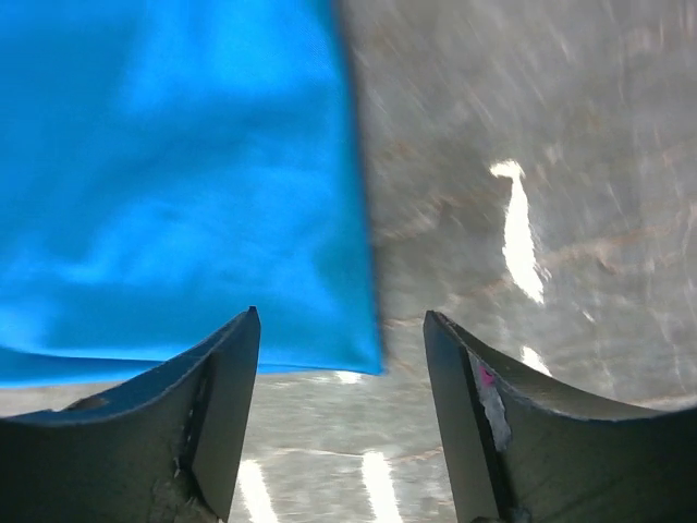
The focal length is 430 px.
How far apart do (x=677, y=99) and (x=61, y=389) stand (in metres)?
0.331

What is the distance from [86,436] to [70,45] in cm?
20.5

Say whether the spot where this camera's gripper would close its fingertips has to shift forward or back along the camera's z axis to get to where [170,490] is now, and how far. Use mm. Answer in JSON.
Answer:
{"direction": "back", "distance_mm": 74}

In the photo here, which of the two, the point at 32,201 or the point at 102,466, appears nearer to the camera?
the point at 102,466

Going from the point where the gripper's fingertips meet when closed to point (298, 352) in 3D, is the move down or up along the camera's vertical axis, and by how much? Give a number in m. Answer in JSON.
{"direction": "down", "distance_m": 0.020}

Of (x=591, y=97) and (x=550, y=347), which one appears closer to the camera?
(x=591, y=97)

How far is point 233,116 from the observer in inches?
7.01

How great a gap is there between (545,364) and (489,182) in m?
0.082

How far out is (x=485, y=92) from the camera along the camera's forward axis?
159 mm

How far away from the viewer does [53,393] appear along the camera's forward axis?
254mm

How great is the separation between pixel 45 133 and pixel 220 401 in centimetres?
18.2

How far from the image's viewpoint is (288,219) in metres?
0.182

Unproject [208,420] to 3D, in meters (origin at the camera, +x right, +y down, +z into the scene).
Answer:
(-0.031, 0.035, 0.095)

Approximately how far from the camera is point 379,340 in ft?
0.640

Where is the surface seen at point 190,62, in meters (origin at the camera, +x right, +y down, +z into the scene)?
(-0.066, -0.084, 0.177)

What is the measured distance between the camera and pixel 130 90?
0.618ft

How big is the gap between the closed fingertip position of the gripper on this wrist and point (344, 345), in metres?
0.043

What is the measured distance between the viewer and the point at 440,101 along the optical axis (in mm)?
163

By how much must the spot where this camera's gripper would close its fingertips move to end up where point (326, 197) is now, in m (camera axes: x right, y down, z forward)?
(-0.007, -0.047, 0.027)

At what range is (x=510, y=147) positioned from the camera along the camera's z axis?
16.2 cm

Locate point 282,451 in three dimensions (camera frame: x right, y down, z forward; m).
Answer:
(-0.034, 0.101, 0.226)

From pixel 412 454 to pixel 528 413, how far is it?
0.158 metres

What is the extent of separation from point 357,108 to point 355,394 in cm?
13.1

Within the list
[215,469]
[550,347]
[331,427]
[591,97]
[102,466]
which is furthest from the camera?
[331,427]

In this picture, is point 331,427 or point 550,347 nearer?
point 550,347

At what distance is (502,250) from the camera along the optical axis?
17.3 centimetres

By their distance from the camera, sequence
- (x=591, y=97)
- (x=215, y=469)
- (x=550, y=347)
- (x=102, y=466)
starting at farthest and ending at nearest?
1. (x=550, y=347)
2. (x=591, y=97)
3. (x=215, y=469)
4. (x=102, y=466)
